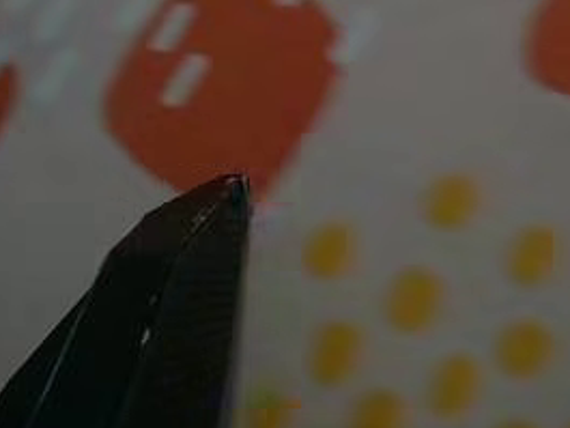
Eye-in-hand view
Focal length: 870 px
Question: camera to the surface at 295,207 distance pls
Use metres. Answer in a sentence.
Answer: The distance between the lens and the surface at 295,207 is 0.118 m.

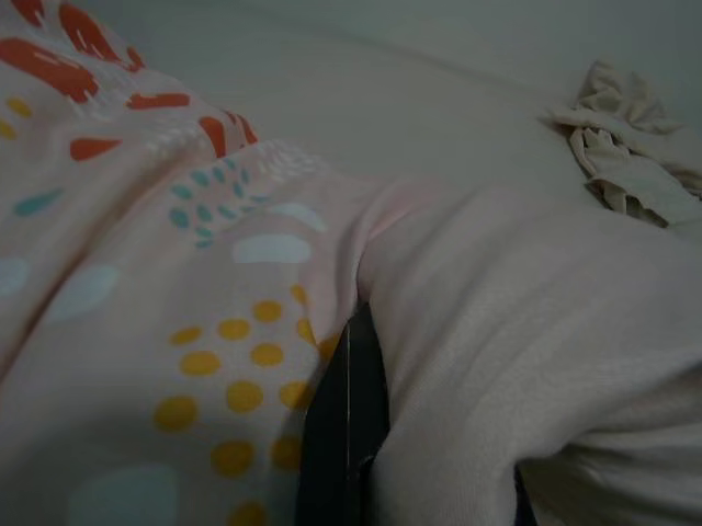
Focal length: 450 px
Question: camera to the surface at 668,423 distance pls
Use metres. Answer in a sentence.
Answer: The distance between the lens and the surface at 668,423 is 0.069 m.

